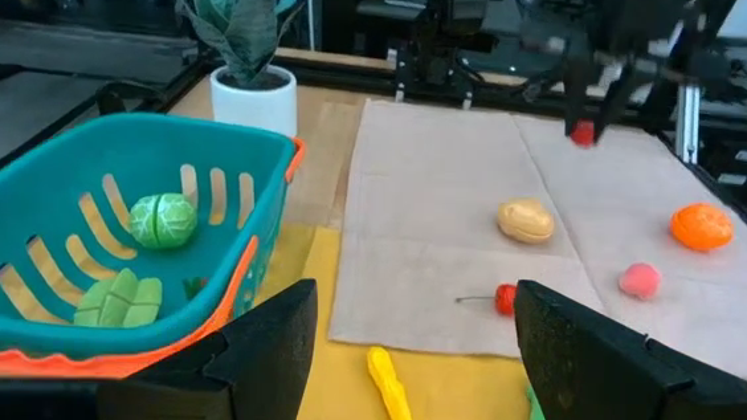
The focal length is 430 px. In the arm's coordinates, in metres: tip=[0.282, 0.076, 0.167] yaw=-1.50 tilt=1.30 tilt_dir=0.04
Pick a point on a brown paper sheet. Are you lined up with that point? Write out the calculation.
Brown paper sheet: at (478, 245)
Spot straight below the gripper: below the image
Gap right in the image ≈ 0.104 m
Gap up in the image ≈ 0.240 m
Image right, in the arm's axes = (cos(yaw), sin(yaw)) = (cos(-1.50), sin(-1.50)) = (0.071, -0.997)
Image up, in the arm's axes = (-sin(yaw), cos(yaw)) = (0.997, 0.071)
Move = gap right × image right + gap up × image up = 0.104 × (0.071, -0.997) + 0.240 × (0.997, 0.071) = (0.247, -0.087) m
Target = tip + move = (0.282, 0.076) + (0.247, -0.087) = (0.529, -0.011) m
Length of the move = √(0.247² + (-0.087)²) = 0.262 m
Lined up (within 0.02 m)? 0.262 ≥ 0.02, so no
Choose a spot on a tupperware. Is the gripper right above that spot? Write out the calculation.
Tupperware: at (105, 266)
Spot straight below the gripper: below the image
Gap right in the image ≈ -0.206 m
Gap up in the image ≈ 0.170 m
Image right, in the arm's axes = (cos(yaw), sin(yaw)) = (cos(-1.50), sin(-1.50)) = (0.071, -0.997)
Image up, in the arm's axes = (-sin(yaw), cos(yaw)) = (0.997, 0.071)
Move = gap right × image right + gap up × image up = -0.206 × (0.071, -0.997) + 0.170 × (0.997, 0.071) = (0.155, 0.217) m
Target = tip + move = (0.282, 0.076) + (0.155, 0.217) = (0.437, 0.293) m
Length of the move = √(0.155² + 0.217²) = 0.267 m
Lined up (within 0.02 m)? 0.267 ≥ 0.02, so no
